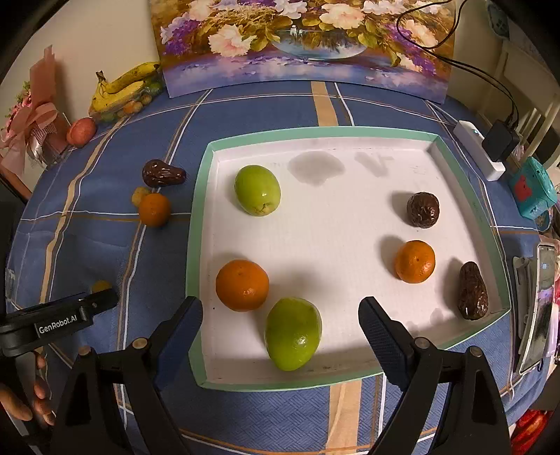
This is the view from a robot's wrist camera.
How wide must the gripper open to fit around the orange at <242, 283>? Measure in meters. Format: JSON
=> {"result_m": 0.037}
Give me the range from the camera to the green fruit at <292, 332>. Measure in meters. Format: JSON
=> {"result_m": 0.119}
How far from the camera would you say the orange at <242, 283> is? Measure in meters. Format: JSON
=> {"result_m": 0.137}
